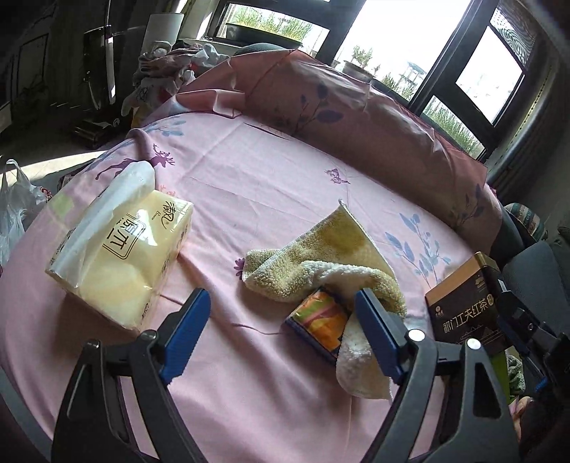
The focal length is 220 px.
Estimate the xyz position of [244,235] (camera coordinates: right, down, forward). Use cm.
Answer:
(-4.8, 0.3, 24.9)

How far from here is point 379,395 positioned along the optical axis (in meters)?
0.134

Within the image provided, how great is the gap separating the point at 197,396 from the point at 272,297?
0.114m

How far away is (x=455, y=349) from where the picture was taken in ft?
0.193

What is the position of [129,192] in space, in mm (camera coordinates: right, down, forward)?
(-117, -31, 131)

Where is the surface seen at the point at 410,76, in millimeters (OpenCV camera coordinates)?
(727, -911, 868)

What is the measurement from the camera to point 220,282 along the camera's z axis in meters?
0.197

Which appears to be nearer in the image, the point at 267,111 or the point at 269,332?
the point at 269,332

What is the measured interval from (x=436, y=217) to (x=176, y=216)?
660mm

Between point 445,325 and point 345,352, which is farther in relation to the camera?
point 445,325

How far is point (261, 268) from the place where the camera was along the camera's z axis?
0.663ft

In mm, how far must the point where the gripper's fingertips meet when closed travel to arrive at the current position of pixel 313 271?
82

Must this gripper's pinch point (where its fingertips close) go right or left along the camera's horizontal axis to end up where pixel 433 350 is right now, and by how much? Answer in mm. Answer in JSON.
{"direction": "right", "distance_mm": 55}

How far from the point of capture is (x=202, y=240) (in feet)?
0.731

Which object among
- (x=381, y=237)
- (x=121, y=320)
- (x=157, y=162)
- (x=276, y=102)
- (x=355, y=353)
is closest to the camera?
(x=121, y=320)

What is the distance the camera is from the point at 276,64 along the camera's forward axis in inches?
17.26

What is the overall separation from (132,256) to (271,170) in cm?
27.2

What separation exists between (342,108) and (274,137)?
8.07 inches

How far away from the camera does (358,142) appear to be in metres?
0.506

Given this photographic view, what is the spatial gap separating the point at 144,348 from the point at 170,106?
47.8 cm

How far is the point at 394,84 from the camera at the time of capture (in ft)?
3.112

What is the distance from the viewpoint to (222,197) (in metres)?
0.270

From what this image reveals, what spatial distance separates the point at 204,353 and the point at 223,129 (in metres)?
0.381

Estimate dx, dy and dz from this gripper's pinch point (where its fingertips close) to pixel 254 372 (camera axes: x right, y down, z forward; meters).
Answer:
(-0.026, 0.082, 0.025)

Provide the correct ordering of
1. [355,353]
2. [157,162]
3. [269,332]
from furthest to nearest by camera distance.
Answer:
[157,162], [269,332], [355,353]

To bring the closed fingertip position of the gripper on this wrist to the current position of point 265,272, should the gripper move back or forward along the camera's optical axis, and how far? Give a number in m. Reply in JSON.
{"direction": "forward", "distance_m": 0.069}

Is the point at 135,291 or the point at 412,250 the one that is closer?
the point at 135,291
